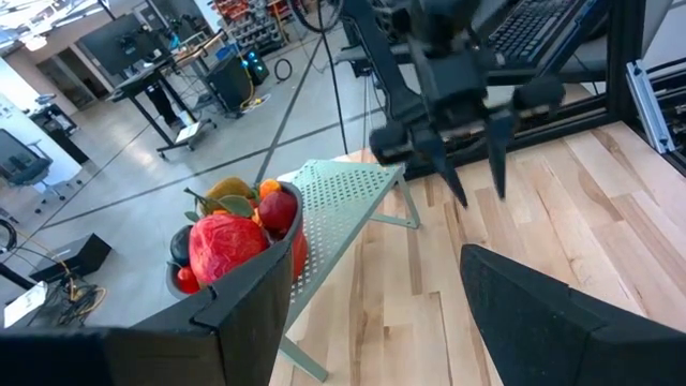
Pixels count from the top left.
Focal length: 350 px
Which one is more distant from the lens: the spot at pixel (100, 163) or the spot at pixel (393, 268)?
the spot at pixel (100, 163)
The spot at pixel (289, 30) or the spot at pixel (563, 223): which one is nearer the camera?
It looks like the spot at pixel (563, 223) is nearer.
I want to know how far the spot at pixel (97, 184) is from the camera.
It's about 15.5 feet away.
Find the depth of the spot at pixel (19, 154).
Looks like 14.8 feet.
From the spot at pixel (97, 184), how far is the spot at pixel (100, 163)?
I get 1.8 feet.
